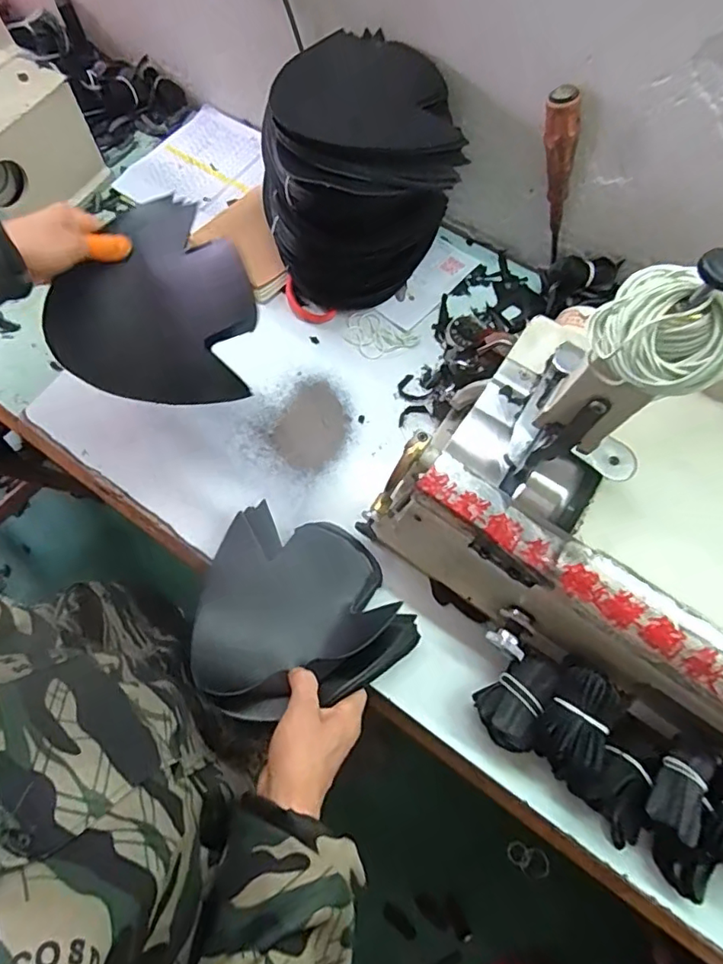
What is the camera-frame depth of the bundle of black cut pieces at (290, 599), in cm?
50.3
